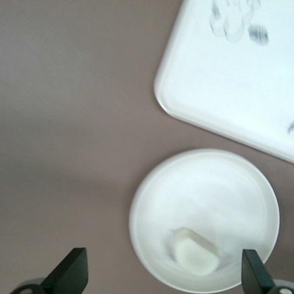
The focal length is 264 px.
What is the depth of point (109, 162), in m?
0.35
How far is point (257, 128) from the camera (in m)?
0.35
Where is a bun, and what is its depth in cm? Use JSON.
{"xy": [194, 250], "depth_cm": 34.0}
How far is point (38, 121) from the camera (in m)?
0.34
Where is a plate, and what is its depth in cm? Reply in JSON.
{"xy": [232, 183], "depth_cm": 36.1}
